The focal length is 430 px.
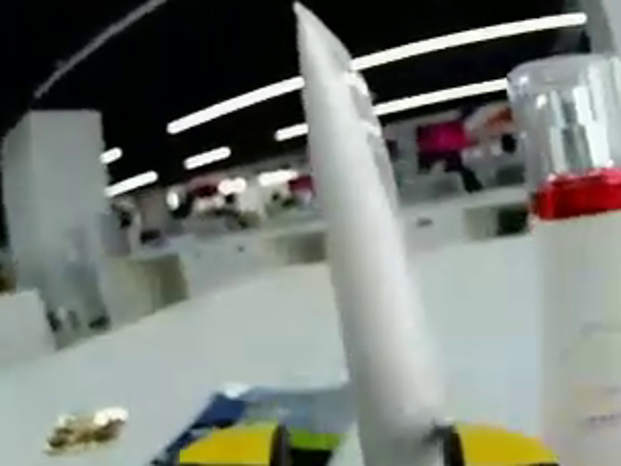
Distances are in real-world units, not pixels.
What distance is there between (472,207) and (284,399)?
2.091 m

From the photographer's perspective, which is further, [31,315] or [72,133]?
[72,133]

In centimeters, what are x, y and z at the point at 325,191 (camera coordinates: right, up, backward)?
(0.3, 1.0, -10.0)

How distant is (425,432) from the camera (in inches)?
3.85

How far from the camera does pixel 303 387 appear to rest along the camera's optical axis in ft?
1.099

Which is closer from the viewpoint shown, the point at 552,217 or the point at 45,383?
the point at 552,217

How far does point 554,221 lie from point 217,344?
18.27 inches

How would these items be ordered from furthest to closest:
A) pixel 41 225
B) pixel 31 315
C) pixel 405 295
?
pixel 41 225
pixel 31 315
pixel 405 295

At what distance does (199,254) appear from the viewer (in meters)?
2.959

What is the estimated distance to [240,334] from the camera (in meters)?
0.546

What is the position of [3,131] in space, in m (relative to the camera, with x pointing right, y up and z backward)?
(-3.569, 1.131, -3.961)

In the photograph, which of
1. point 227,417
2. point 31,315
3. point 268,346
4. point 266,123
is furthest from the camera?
point 266,123

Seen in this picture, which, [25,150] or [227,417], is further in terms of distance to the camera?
[25,150]

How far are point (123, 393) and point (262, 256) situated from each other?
2357 millimetres

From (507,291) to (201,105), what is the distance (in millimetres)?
4791

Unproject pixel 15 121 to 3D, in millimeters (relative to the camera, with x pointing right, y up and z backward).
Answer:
(-3351, 1218, -3927)

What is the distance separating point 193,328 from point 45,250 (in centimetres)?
384.8

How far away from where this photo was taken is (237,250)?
2.811 meters

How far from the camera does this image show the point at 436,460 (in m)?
0.100

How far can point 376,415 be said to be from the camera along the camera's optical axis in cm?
9.9

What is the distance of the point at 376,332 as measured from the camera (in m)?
0.097

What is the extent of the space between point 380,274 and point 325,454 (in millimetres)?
176

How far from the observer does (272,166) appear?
475.1cm
